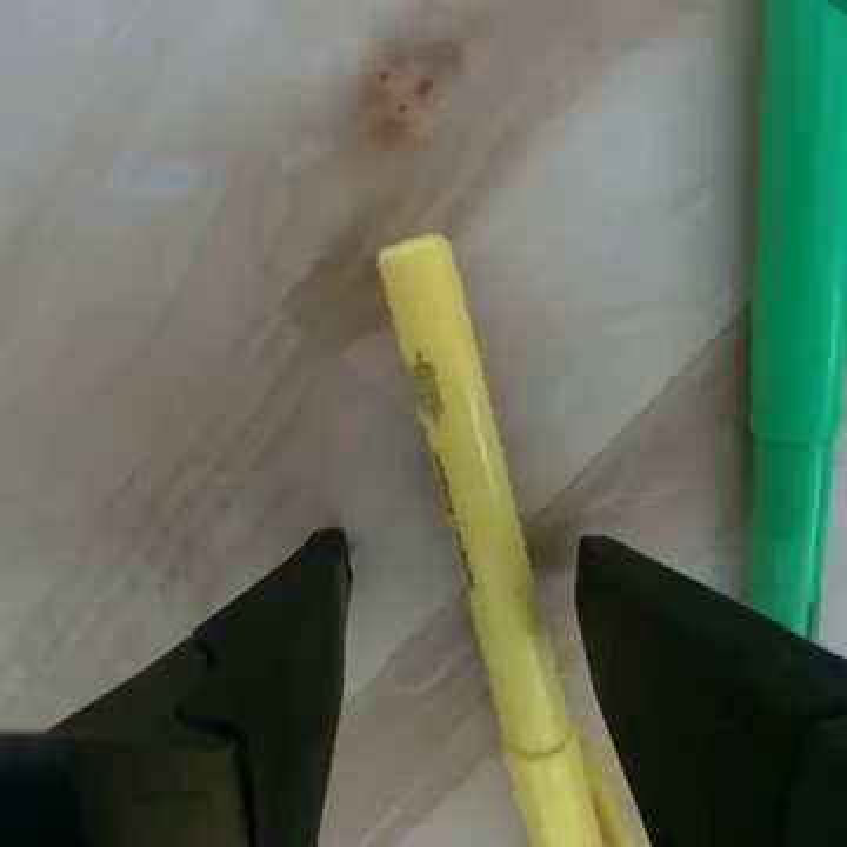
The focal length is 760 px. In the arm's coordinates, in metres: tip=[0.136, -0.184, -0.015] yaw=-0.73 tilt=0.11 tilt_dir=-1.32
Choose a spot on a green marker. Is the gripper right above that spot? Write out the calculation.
Green marker: at (801, 307)
Where the gripper would land: (453, 564)
Offset right in the image ≈ 0.040 m
Offset up in the image ≈ 0.039 m
Image right, in the arm's axes = (cos(yaw), sin(yaw)) = (cos(-0.73), sin(-0.73)) = (0.745, -0.667)
Image up, in the arm's axes = (-sin(yaw), cos(yaw)) = (0.667, 0.745)
Move = offset right × image right + offset up × image up = 0.040 × (0.745, -0.667) + 0.039 × (0.667, 0.745) = (0.056, 0.002) m
Goal = tip + move = (0.136, -0.184) + (0.056, 0.002) = (0.192, -0.182) m
Length of the move = √(0.056² + 0.002²) = 0.056 m
Lined up (within 0.02 m)? 0.056 ≥ 0.02, so no
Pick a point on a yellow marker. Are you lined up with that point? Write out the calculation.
Yellow marker: at (467, 507)
Where the gripper would land: (453, 564)
Offset right in the image ≈ -0.001 m
Offset up in the image ≈ 0.016 m
Image right, in the arm's axes = (cos(yaw), sin(yaw)) = (cos(-0.73), sin(-0.73)) = (0.745, -0.667)
Image up, in the arm's axes = (-sin(yaw), cos(yaw)) = (0.667, 0.745)
Move = offset right × image right + offset up × image up = -0.001 × (0.745, -0.667) + 0.016 × (0.667, 0.745) = (0.010, 0.013) m
Goal = tip + move = (0.136, -0.184) + (0.010, 0.013) = (0.146, -0.171) m
Length of the move = √(0.010² + 0.013²) = 0.016 m
Lined up (within 0.02 m)? 0.016 < 0.02, so yes
